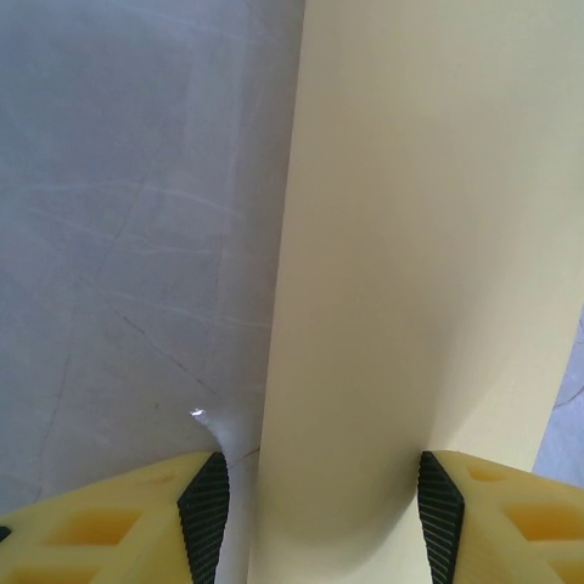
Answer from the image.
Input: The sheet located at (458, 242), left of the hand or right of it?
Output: Right
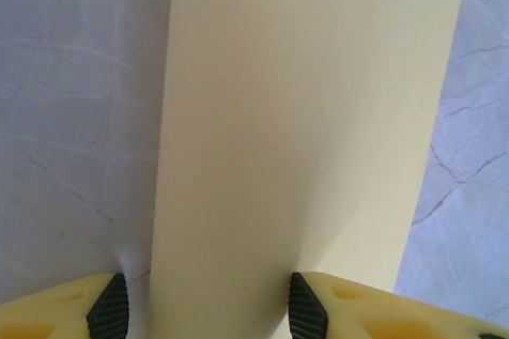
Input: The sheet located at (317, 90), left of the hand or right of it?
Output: Right
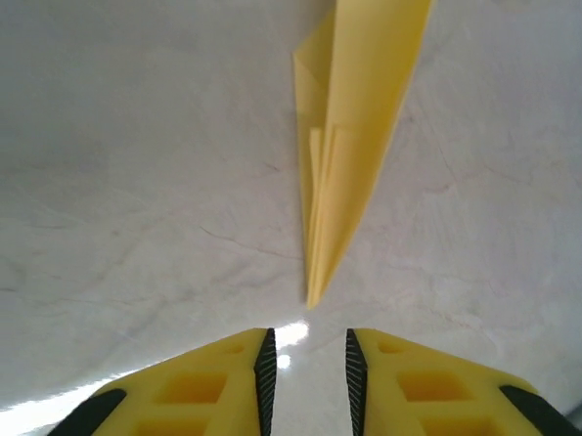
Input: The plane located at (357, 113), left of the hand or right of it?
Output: Right
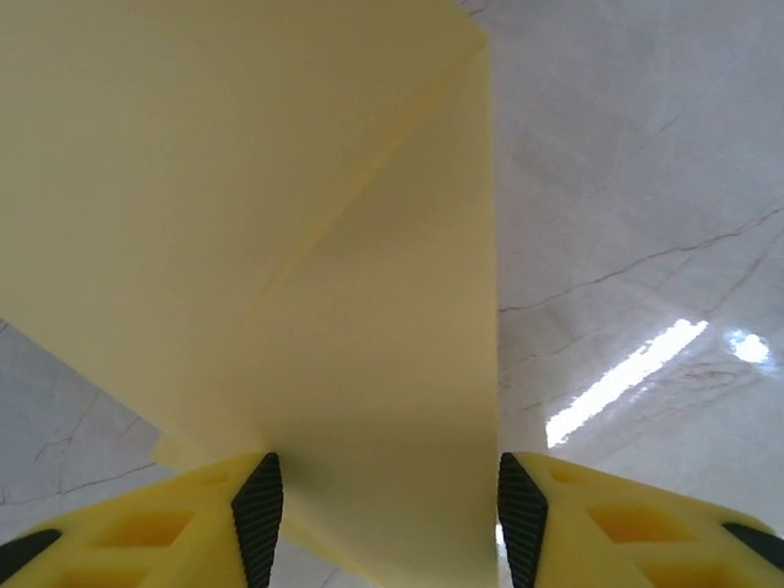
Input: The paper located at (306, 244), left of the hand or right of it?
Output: Left
